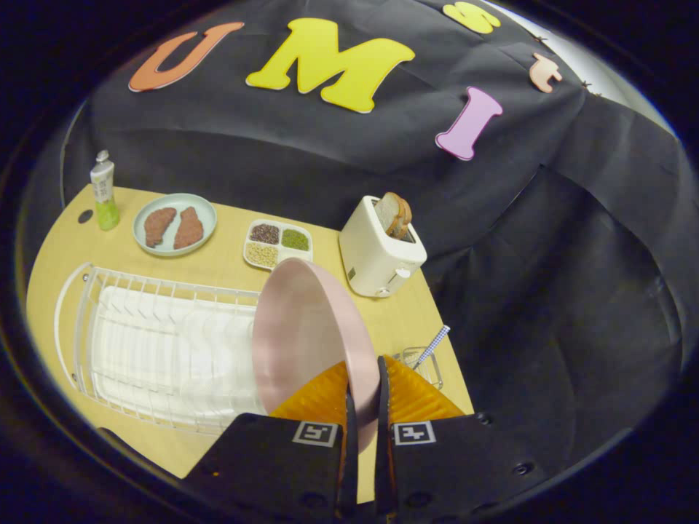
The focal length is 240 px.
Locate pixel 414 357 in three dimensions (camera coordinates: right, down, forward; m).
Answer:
(0.122, 0.211, 0.403)

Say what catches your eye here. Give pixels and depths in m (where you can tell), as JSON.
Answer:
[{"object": "small wire basket", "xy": [427, 367]}, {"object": "toaster", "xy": [377, 255], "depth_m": 0.470}, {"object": "pink plate", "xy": [304, 342], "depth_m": 0.235}, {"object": "wooden table", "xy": [224, 255], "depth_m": 0.476}, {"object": "white wire dish rack", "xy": [115, 342]}]

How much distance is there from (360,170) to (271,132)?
0.29 metres

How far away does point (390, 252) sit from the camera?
0.46 meters

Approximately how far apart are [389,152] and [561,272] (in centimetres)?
72.6

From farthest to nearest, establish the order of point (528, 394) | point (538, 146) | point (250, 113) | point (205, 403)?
1. point (538, 146)
2. point (528, 394)
3. point (250, 113)
4. point (205, 403)

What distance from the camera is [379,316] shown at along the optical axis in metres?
0.54

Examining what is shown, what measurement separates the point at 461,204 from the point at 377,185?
1.130 ft

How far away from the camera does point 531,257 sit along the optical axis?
676 millimetres

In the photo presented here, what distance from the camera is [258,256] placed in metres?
0.50

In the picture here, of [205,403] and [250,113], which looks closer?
[205,403]

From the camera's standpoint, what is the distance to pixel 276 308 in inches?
10.34

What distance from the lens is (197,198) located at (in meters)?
0.52

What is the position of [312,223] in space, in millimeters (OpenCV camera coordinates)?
(-125, -144, 759)

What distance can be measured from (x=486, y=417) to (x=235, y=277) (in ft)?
1.59

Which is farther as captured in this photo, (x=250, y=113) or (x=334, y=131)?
(x=334, y=131)

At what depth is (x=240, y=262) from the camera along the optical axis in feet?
1.58

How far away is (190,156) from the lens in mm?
462
